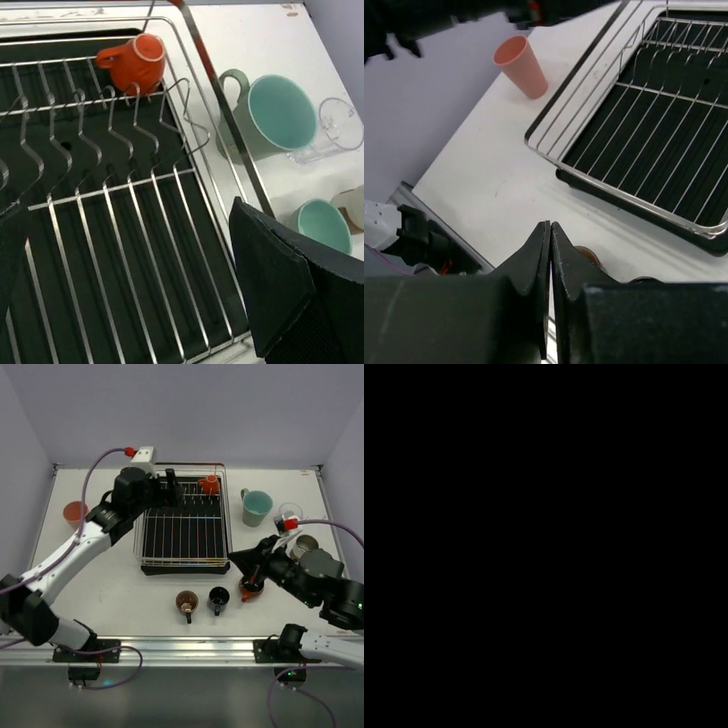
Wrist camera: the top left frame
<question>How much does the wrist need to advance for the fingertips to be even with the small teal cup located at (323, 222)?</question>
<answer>0.189 m from the fingertips.</answer>
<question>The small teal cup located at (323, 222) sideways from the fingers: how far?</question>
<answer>About 0.266 m right, I think.</answer>
